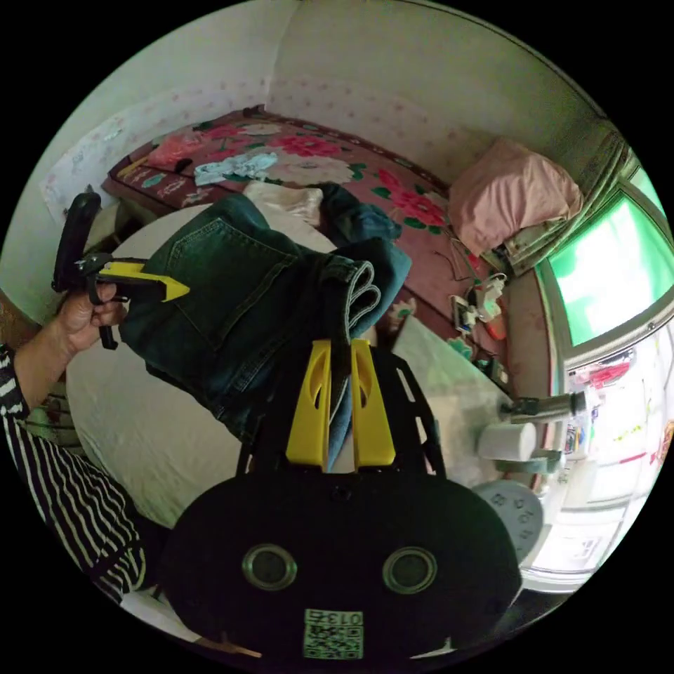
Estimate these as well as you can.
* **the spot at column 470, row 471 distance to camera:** 470 millimetres
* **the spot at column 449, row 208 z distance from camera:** 1116 millimetres
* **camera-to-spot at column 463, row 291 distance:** 855 millimetres
